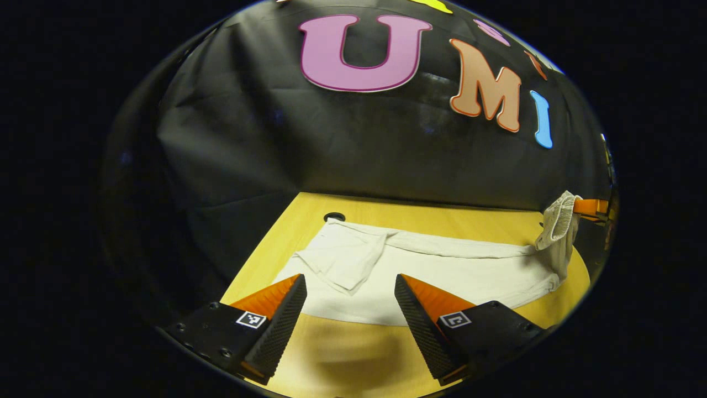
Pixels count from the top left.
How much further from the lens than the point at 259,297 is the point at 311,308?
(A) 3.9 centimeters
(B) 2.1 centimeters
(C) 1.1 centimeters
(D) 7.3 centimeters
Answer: (A)
